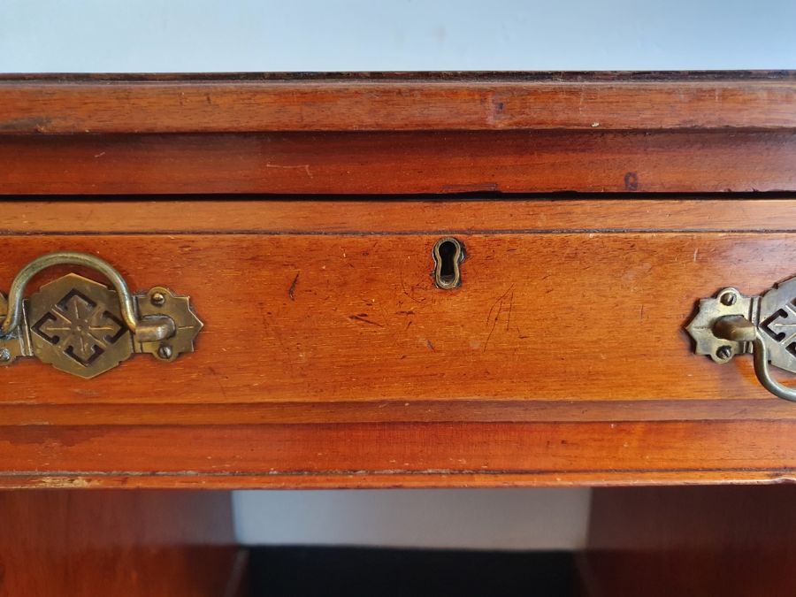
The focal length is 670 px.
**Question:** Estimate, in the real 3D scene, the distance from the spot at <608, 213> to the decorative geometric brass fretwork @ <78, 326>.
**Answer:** 220 mm.

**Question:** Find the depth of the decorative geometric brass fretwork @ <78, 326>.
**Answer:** 272 mm.

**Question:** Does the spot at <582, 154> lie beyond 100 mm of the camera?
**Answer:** Yes.

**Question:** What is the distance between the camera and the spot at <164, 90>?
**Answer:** 256 mm.

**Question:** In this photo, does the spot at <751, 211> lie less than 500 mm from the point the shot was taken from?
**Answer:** Yes.

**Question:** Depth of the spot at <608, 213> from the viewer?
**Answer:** 274 mm.

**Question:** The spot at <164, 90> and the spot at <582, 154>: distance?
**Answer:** 164 mm.

